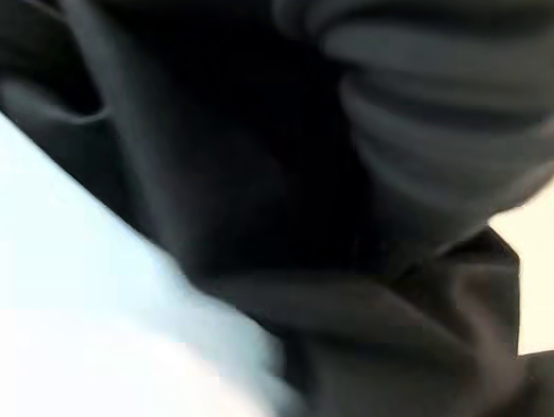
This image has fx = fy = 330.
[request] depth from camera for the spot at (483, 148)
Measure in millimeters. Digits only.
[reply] 73
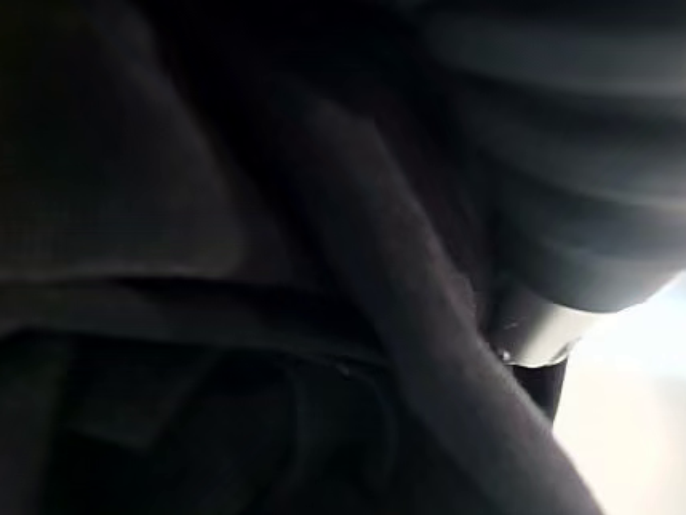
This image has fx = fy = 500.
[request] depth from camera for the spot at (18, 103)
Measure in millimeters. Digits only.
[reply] 65
